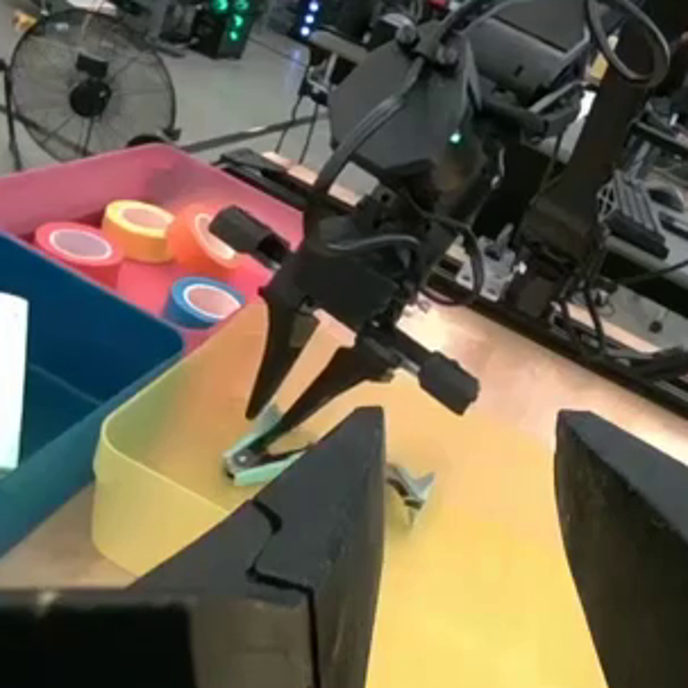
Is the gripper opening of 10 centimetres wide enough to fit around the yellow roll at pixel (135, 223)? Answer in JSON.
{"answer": true}
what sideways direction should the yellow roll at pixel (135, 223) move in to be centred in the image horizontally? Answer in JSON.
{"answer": "right"}
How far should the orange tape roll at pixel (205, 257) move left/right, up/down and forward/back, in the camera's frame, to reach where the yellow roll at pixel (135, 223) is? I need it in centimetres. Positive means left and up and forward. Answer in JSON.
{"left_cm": 5.8, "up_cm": 2.8, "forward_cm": 0.5}
